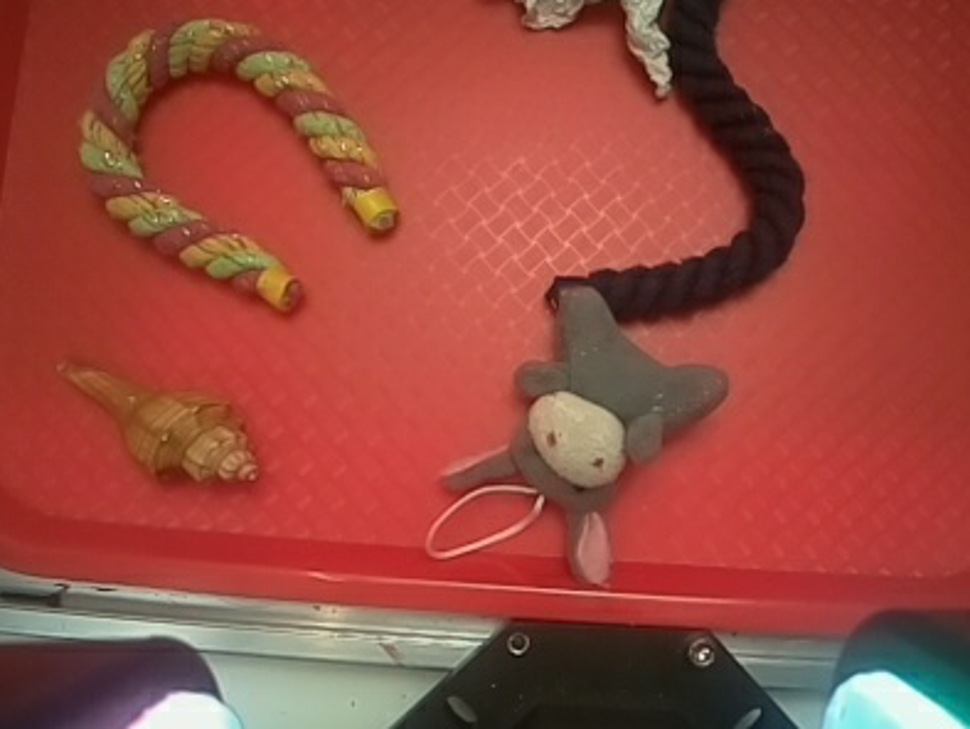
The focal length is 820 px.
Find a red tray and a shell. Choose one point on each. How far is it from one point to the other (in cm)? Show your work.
Red tray: at (939, 279), depth ≈ 27.8 cm
Shell: at (168, 429), depth ≈ 25.0 cm
Gap in the image plane ≈ 26.1 cm
Depth gap = 27.8 − 25.0 = 2.8 cm
Straight-line distance = √(gap in the image plane² + depth gap²) = √(26.1² + 2.8²) = 26.2 cm
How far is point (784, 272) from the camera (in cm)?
27.8
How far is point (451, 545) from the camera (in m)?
0.273
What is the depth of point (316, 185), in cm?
28.3
